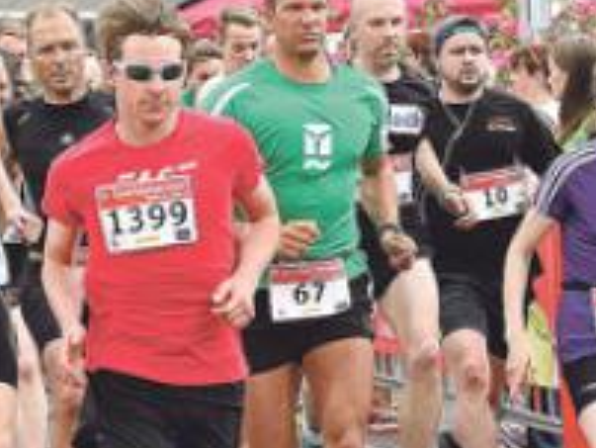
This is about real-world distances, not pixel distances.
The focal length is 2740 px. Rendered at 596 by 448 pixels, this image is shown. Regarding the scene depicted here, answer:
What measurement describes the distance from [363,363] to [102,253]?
1371mm

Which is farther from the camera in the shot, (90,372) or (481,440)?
(481,440)

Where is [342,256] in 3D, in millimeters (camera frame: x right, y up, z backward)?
(137, -100, -8438)

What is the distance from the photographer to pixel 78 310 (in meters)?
7.45

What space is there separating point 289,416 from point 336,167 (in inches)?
32.1

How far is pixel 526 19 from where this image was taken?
735 inches

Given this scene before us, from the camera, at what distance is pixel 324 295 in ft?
27.2

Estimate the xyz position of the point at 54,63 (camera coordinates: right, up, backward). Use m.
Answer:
(-0.88, 0.58, -9.90)

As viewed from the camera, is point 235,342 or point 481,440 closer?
point 235,342

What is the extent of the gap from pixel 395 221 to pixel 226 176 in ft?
5.79

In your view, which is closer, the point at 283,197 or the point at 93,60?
the point at 283,197

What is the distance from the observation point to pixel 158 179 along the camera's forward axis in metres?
7.25

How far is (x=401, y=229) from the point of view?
9.72m

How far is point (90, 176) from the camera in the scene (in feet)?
23.9

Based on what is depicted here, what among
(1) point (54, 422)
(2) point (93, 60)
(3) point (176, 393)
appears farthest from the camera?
(2) point (93, 60)

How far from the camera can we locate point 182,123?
737 cm

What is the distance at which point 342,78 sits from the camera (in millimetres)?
8469

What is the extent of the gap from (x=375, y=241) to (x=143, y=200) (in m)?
3.05

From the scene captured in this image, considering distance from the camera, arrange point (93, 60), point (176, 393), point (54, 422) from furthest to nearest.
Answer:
point (93, 60)
point (54, 422)
point (176, 393)

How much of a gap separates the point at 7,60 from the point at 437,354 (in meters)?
3.90

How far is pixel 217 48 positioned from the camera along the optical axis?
13.6 metres

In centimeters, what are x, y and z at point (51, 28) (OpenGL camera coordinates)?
(-86, 68, -956)

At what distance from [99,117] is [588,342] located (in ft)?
9.37
